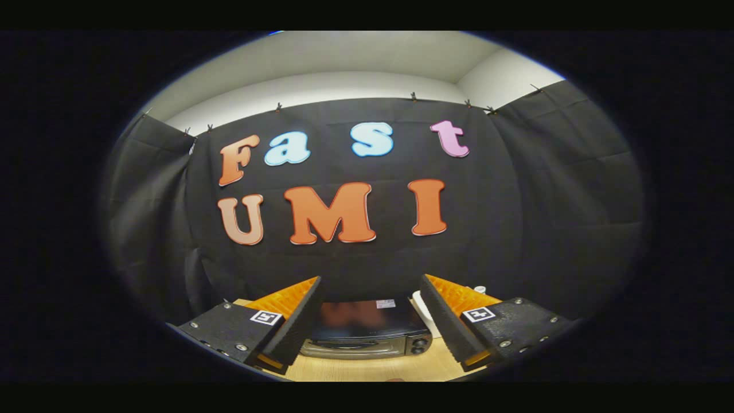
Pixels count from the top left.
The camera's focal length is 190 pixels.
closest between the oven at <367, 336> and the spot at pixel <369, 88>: The oven at <367, 336>.
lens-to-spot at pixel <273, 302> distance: 9cm.
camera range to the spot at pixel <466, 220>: 89cm.
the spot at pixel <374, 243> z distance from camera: 86cm.
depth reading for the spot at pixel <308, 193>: 84cm.
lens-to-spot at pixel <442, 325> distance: 9cm.
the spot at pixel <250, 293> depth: 83cm.
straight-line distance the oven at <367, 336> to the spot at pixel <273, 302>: 45cm.
